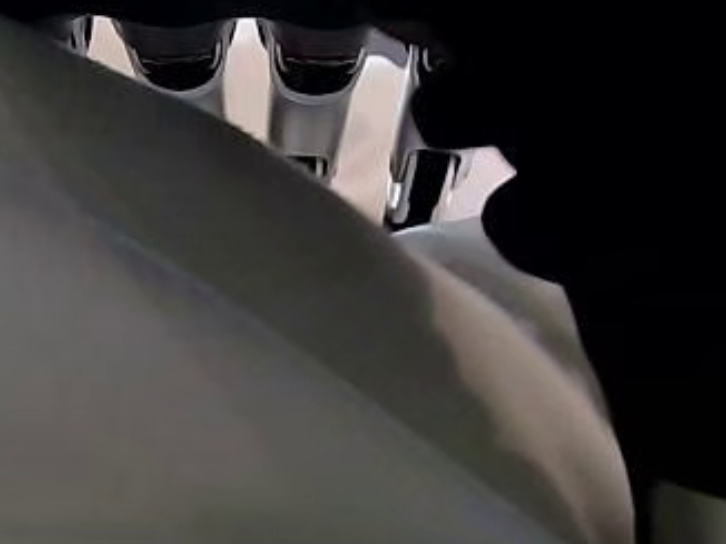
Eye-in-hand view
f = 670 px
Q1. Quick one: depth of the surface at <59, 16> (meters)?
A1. 0.090 m

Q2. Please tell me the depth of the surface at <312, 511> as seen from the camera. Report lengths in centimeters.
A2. 6.6 cm

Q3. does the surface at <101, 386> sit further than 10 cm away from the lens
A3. no

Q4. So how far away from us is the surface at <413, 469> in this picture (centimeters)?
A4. 7.2 cm

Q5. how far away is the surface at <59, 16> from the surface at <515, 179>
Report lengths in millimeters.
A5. 63 mm

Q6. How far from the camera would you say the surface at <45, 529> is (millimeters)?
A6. 57 mm

